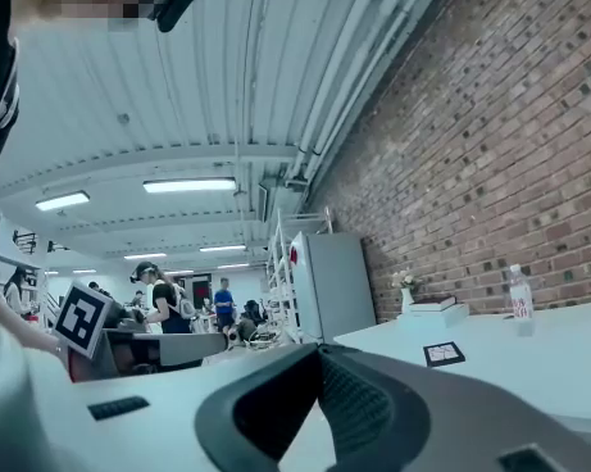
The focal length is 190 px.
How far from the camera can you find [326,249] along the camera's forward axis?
1.59 metres

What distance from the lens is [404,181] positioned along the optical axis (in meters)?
1.19

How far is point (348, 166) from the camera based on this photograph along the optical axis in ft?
6.35

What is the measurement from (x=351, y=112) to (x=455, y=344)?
79.07 inches

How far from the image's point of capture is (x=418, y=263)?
1.10 meters

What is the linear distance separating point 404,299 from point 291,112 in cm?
216.8

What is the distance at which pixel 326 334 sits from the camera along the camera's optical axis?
1.35 m

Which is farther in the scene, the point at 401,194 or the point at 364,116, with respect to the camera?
the point at 364,116

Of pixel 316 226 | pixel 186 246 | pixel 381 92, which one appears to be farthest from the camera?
pixel 186 246

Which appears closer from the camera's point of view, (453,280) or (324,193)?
(453,280)

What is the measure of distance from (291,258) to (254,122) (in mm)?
1616

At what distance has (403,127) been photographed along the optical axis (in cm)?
113.7

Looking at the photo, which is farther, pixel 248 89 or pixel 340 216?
pixel 340 216

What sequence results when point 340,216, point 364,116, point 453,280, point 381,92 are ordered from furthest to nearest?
point 340,216 → point 364,116 → point 381,92 → point 453,280

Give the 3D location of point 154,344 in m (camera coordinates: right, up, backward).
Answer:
(-0.142, -0.104, -0.155)

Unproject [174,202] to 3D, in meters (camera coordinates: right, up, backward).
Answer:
(-2.309, 0.658, -3.432)

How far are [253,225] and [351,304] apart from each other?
3214mm

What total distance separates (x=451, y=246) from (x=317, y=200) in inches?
87.09

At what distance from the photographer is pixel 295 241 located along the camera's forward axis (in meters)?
1.73

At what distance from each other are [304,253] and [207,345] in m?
1.37

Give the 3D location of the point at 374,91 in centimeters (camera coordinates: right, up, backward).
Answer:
(65.3, 126.2, -137.2)

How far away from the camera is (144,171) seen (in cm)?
244.8

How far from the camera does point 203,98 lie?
5.494 ft
